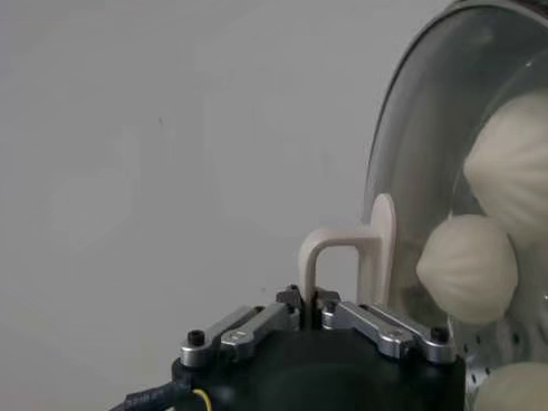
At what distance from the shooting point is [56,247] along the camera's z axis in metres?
0.508

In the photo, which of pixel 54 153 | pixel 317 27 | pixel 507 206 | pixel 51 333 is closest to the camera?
pixel 507 206

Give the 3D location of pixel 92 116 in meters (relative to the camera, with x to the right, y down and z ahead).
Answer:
(-0.234, -0.114, 0.479)

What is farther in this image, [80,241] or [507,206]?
[80,241]

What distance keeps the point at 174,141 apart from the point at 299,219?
19.1 centimetres

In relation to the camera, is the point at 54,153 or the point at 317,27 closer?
the point at 317,27

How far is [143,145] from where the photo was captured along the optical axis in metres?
0.480

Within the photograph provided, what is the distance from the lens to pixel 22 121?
487mm

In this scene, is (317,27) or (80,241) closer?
(317,27)

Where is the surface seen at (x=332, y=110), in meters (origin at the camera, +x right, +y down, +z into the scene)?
(0.074, -0.121, 0.466)

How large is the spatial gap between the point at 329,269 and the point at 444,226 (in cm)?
25.2

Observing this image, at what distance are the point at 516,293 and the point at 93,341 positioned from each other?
524 millimetres

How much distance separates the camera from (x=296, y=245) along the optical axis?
19.35 inches

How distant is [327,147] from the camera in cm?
47.4

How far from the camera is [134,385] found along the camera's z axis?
0.528m

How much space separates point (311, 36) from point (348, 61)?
5.5 centimetres

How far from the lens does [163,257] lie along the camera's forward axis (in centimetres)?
49.9

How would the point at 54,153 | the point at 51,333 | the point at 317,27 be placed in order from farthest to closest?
the point at 51,333
the point at 54,153
the point at 317,27

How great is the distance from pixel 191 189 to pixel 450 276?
340 mm

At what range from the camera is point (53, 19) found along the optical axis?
0.466 m

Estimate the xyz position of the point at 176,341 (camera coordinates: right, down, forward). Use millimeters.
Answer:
(-136, 190, 515)

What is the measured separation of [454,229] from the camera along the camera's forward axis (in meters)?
0.249

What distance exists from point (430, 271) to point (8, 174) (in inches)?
21.01
